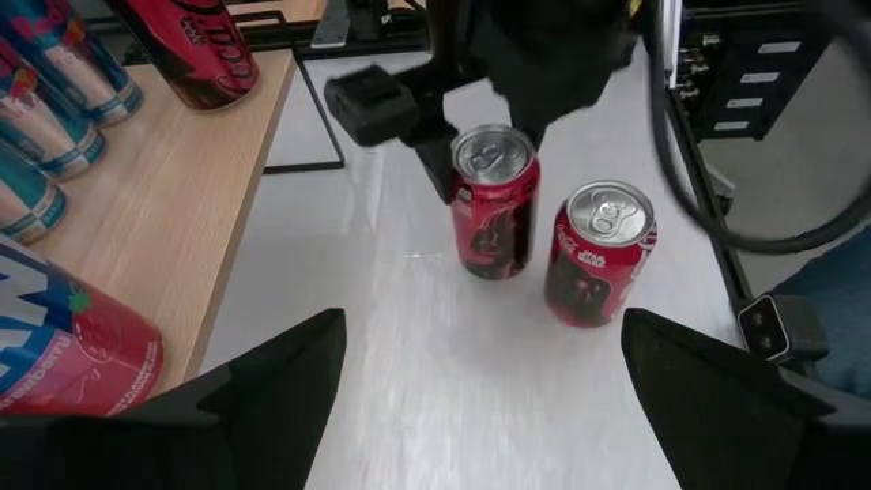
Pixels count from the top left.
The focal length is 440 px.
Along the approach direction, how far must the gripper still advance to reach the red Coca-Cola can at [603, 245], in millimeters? 160
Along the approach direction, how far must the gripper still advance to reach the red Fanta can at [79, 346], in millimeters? 45
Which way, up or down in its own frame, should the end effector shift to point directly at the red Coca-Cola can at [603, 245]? down
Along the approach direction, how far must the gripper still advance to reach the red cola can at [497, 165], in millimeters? 189
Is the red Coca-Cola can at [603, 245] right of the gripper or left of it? right
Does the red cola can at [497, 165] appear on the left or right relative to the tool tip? right
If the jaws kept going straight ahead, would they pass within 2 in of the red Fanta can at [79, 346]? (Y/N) N
